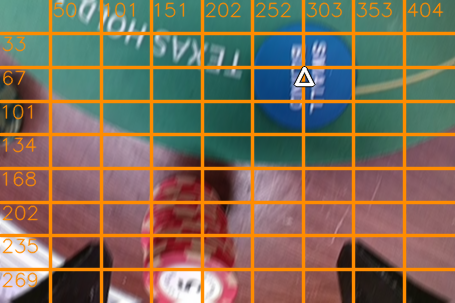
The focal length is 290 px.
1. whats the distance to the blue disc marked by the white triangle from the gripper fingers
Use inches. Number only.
3.3
